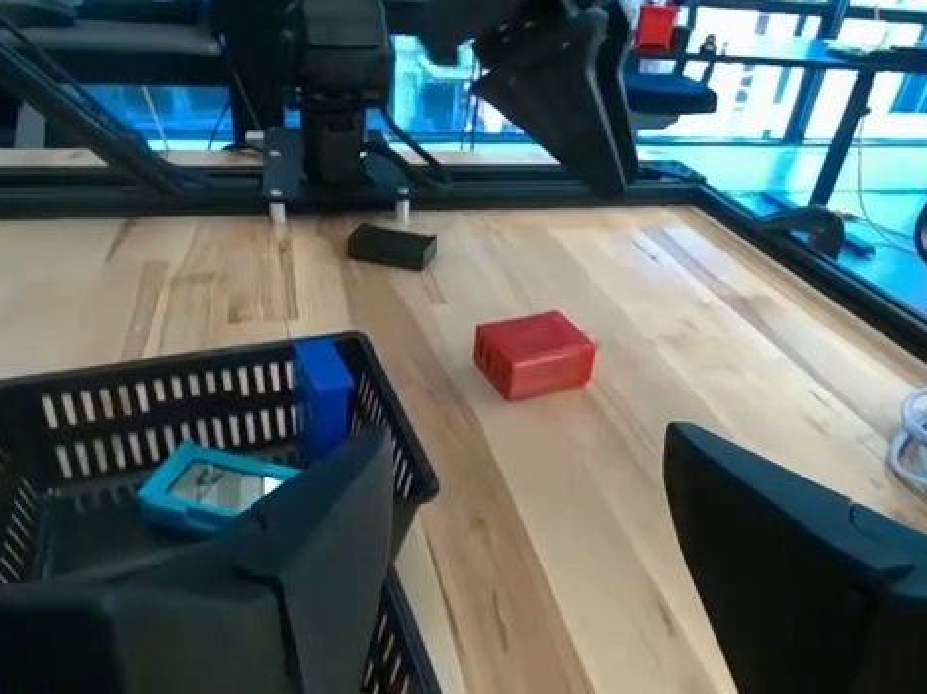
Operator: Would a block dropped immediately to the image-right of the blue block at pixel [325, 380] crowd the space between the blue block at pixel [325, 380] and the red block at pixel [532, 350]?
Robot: yes
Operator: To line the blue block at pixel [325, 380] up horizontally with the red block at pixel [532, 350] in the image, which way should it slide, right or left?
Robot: right
